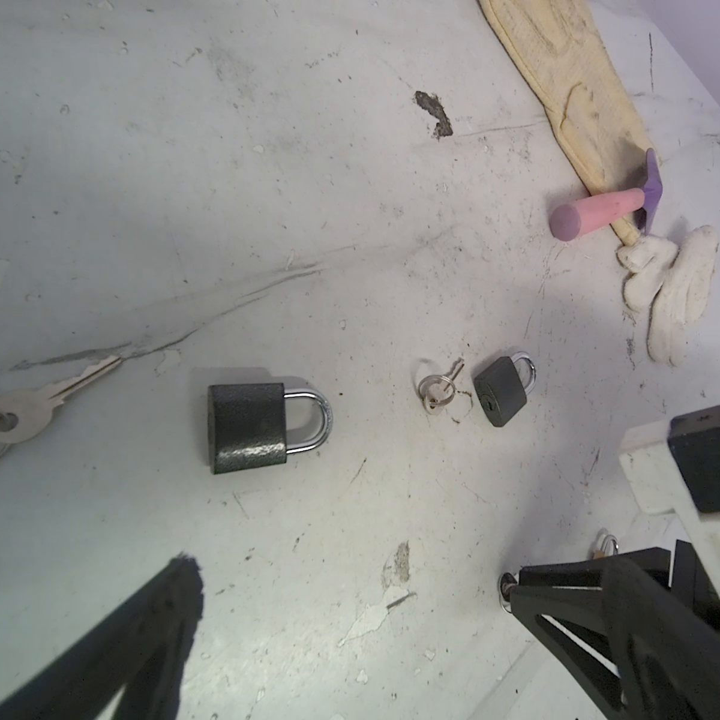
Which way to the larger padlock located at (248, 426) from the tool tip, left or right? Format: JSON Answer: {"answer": "left"}
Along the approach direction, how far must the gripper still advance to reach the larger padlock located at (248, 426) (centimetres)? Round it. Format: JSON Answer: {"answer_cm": 7}
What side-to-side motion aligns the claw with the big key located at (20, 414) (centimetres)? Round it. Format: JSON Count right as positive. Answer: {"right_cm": -12}
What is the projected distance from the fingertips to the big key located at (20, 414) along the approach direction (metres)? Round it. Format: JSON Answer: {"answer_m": 0.05}
